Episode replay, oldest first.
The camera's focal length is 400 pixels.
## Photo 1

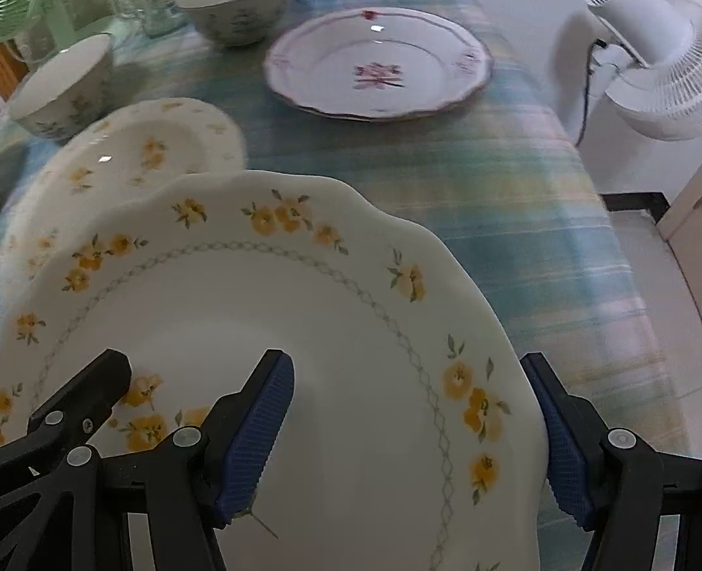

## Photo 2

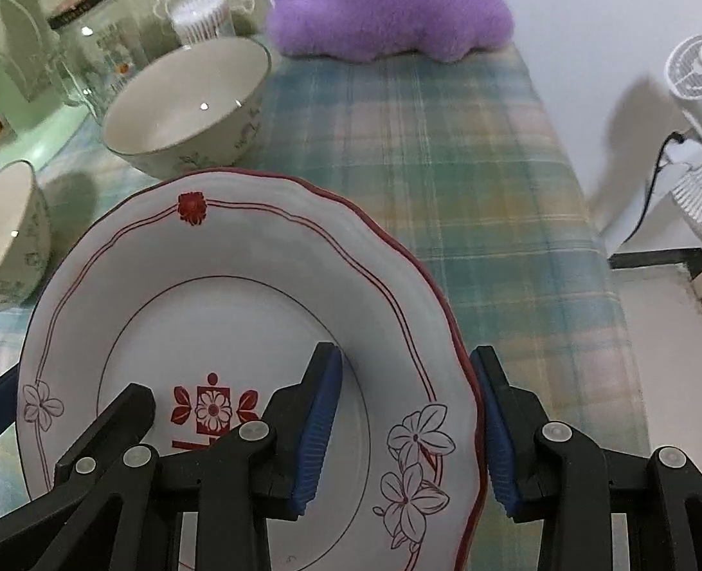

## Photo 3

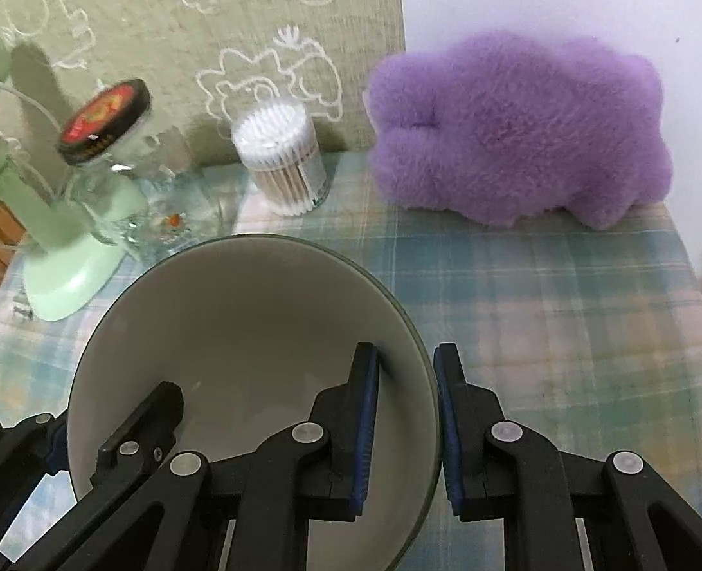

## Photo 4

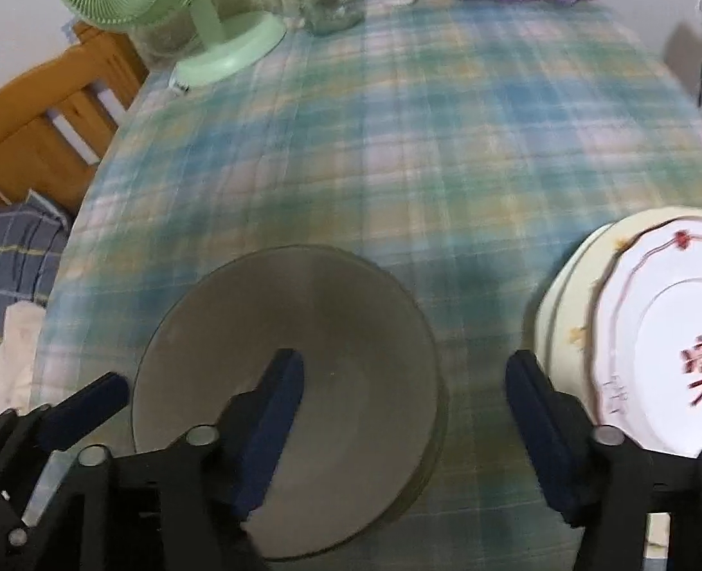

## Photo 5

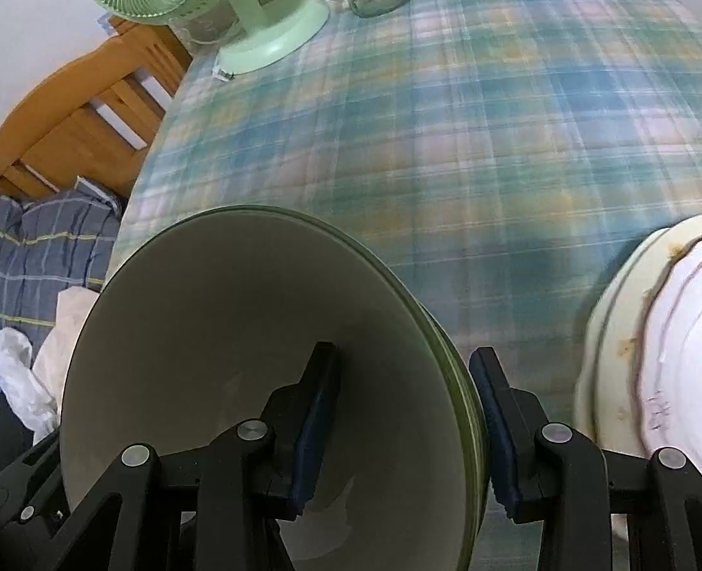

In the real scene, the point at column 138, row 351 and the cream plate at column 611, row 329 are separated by 205 millimeters, point to point.
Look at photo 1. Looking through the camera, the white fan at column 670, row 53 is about 334 millimeters away.
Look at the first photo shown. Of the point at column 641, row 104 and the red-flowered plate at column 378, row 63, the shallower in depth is the red-flowered plate at column 378, row 63.
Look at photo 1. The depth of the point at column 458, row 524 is 88 millimeters.
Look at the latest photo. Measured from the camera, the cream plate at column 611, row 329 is 165 millimeters away.
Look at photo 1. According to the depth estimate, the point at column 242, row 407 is 89 millimeters from the camera.
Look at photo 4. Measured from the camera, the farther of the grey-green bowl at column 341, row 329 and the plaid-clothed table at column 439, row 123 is the plaid-clothed table.
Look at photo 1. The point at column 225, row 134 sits 230 millimeters from the camera.
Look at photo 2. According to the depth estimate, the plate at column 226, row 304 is 136 millimeters from the camera.
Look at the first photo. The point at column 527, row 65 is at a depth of 594 millimeters.
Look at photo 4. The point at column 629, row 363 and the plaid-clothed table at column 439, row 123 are 242 millimeters apart.
